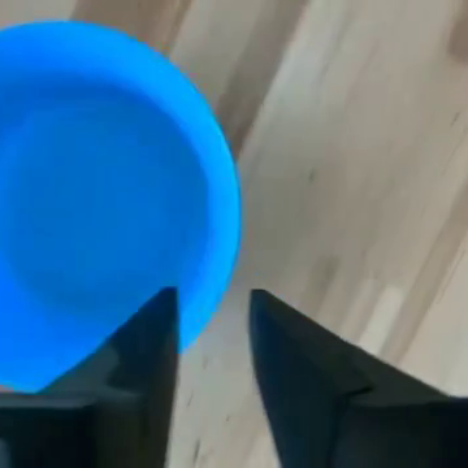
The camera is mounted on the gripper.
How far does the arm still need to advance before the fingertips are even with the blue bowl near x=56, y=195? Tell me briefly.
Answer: 0.078 metres ahead.
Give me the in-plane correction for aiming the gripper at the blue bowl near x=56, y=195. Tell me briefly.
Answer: Just 0.064 metres to the left and 0.011 metres up.
